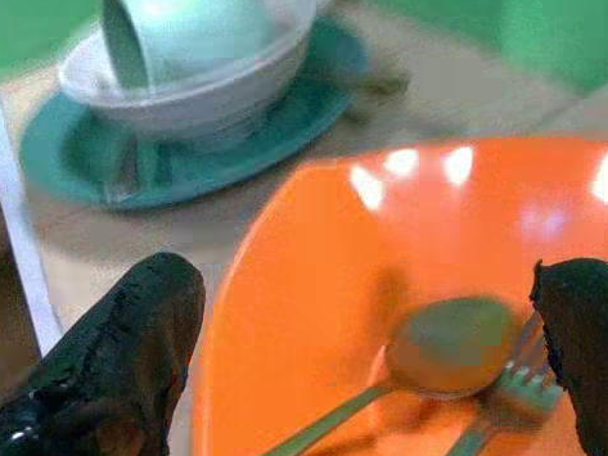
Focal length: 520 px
What depth does the camera see point (526,26) at? Roughly is fine. Reply in plain English.
Point (526,26) appears at a camera distance of 310 millimetres.

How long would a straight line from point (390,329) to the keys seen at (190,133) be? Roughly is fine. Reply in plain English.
I'd need a view that shows the keys, and this one doesn't.

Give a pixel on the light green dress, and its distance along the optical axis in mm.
I can't spot any light green dress.

For this image, determine the depth of point (133,147). Roughly is fine. Reply in plain English.
The distance from the camera to point (133,147) comes out to 314 millimetres.

Find an orange bowl. Give the pixel, then the depth in mm.
(350,267), 207 millimetres

